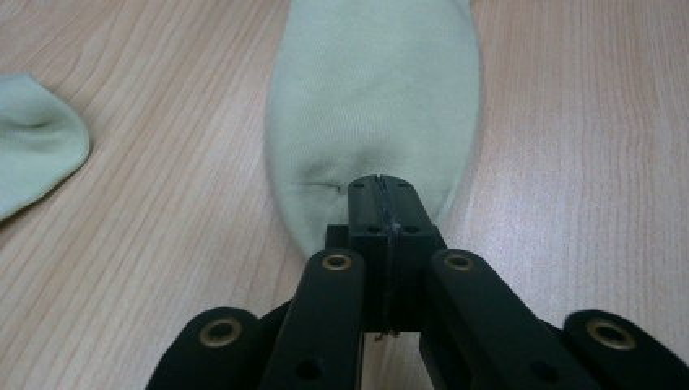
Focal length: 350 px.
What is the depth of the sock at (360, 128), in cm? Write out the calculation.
Actual span ≈ 6.9 cm
Opposite edges: (267, 128), (473, 128)
Span in pixels = 473 − 267 = 206 px
Depth = focal length × actual span ÷ span in pixels = 350 × 6.9 ÷ 206 = 11.7 cm
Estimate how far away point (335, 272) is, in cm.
6.9
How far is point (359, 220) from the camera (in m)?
0.080
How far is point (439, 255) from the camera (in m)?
0.072
